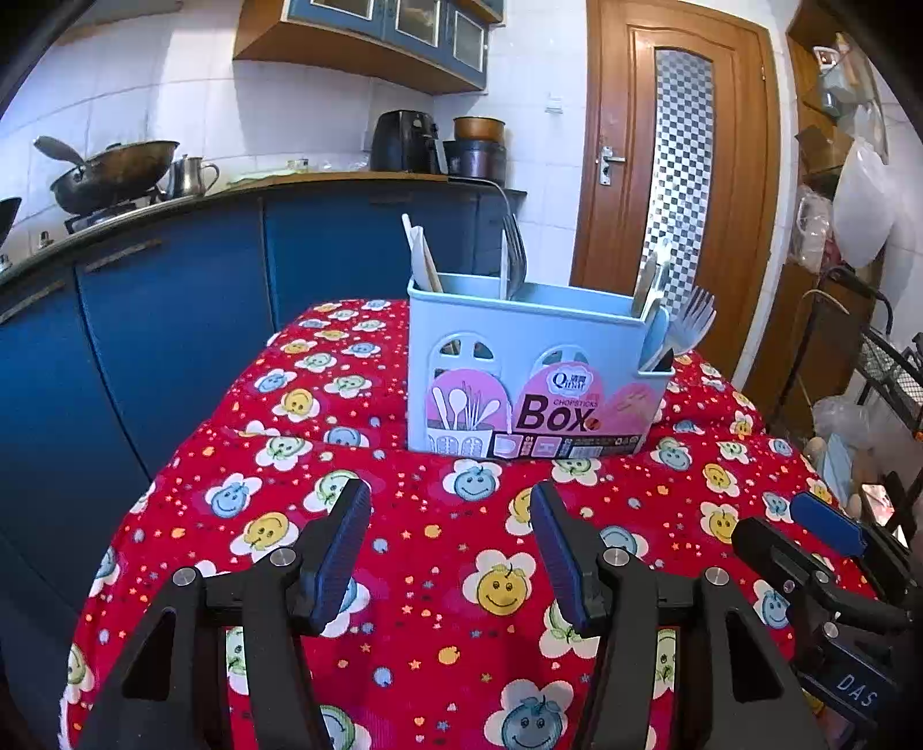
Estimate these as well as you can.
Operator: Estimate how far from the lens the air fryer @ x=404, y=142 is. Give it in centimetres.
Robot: 100.8 cm
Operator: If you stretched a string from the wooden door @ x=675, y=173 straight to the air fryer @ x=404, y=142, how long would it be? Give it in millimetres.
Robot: 1072 mm
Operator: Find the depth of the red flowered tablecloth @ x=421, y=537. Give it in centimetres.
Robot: 18.4 cm
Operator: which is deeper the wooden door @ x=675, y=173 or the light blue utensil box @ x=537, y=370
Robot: the wooden door
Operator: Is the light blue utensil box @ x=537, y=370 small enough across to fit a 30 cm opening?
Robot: yes
